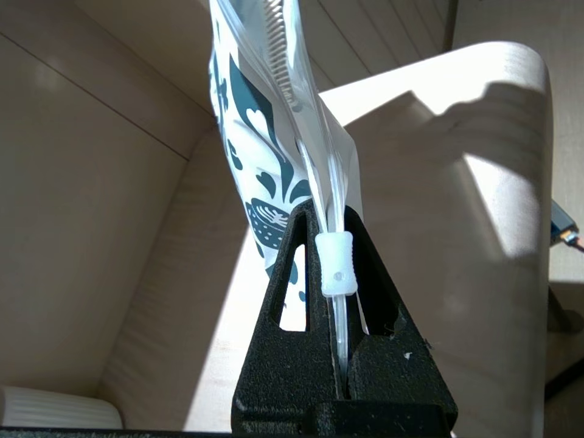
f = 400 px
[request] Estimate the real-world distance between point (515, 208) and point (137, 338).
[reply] 34 centimeters
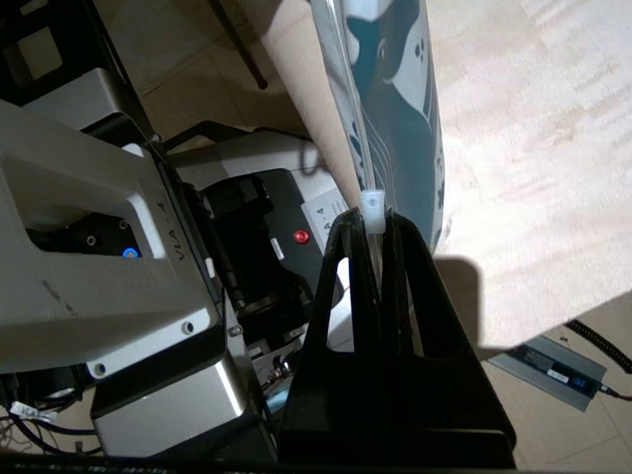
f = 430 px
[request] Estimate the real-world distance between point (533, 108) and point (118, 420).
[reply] 41 centimeters
